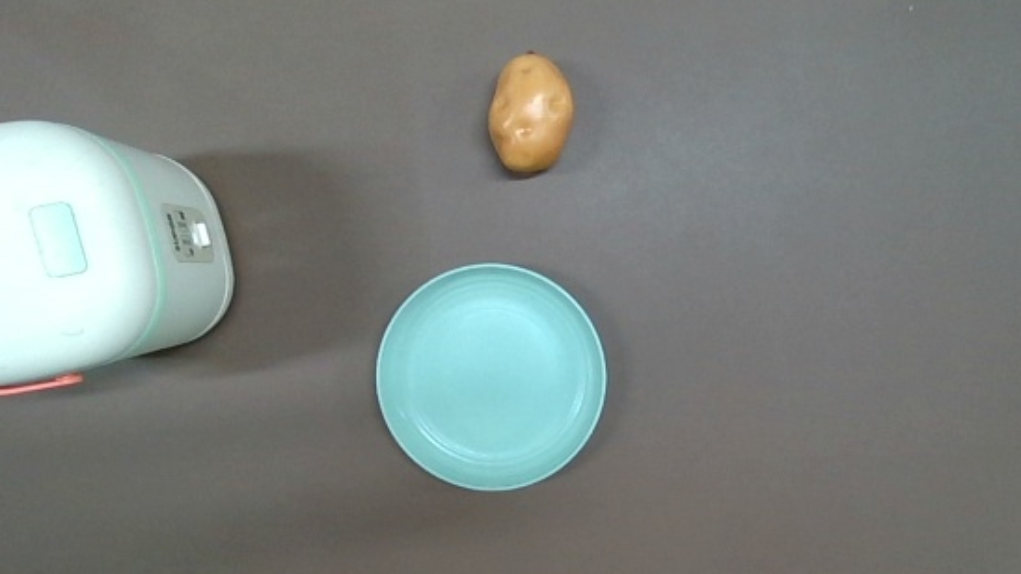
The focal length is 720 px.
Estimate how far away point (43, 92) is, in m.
0.607
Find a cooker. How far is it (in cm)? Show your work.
Location: (64, 256)
Opposite edges: (92, 133), (92, 368)
Size in the image = 368 - 133 = 235 px
Real size ~ 15.5 cm
Distance = focal length * real size / size in the image = 720 * 15.5 / 235 = 47.5 cm
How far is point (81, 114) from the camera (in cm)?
61.0
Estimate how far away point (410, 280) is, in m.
0.634
